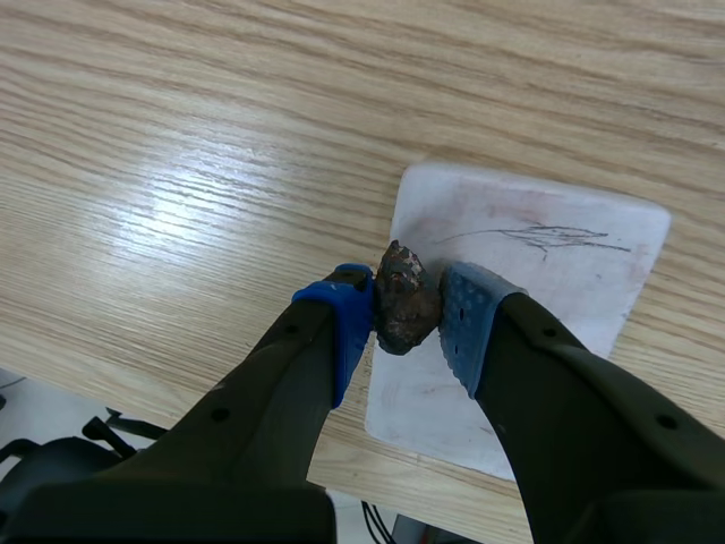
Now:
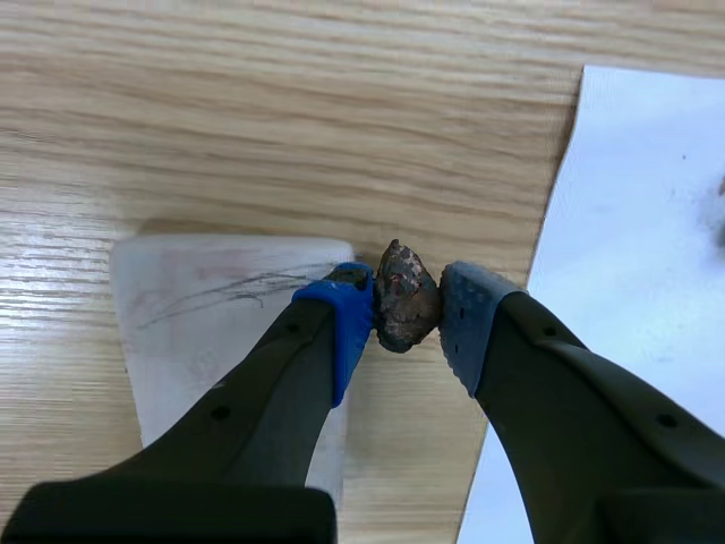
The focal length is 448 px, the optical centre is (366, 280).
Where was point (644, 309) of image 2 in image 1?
out of view
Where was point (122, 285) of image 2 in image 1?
[408, 207]
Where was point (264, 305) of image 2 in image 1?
[548, 257]
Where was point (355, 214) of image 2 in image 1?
[674, 175]
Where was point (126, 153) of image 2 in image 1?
[440, 73]
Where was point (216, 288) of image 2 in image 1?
[503, 229]
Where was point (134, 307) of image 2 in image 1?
[414, 233]
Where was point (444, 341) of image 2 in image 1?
on the gripper
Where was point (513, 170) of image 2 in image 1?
out of view
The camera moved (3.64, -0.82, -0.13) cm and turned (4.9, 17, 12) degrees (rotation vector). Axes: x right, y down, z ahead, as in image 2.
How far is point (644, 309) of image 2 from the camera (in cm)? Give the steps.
In image 1: out of view, so can't triangulate
Depth by eye ≈ 14.2 cm
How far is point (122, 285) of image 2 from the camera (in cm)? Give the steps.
In image 1: (408, 207)
Lens distortion: small
Corrected for the turn = (408, 207) rotated by (-4.9, -17, -12) degrees = (262, 252)
Parallax in x = 262 - 122 = 140 px
Pixels from centre = 262 - 366 = -104 px
Depth = (focal length · move right - pixels from centre · move ahead) / parallax = (448 · 3.64 - (-104) · (-0.13)) / 140 = (1630.72 - 13.52) / 140 = 1617.2 / 140 = 11.6 cm
